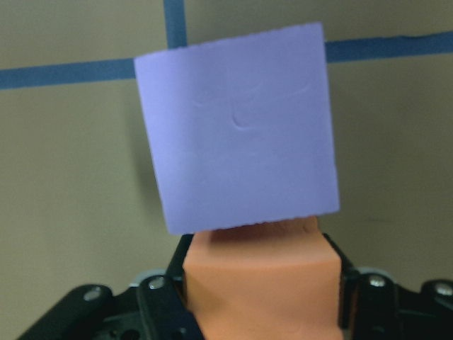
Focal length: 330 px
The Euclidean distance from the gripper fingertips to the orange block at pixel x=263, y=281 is 45 millimetres.
